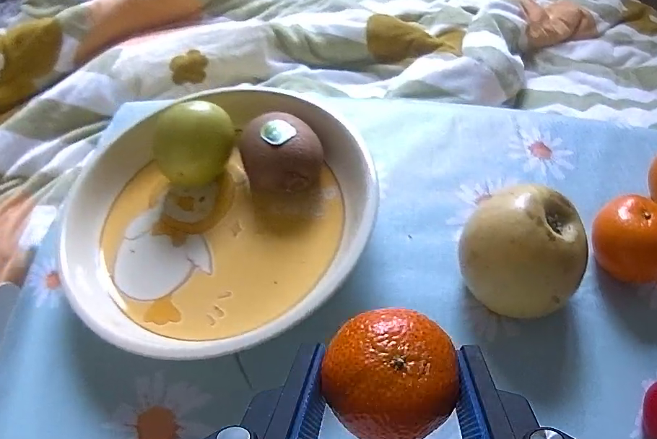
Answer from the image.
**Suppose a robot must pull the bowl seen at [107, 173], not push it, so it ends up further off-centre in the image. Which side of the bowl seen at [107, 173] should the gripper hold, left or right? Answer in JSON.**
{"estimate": "left"}

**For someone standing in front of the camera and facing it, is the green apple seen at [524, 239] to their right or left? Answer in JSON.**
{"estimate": "left"}

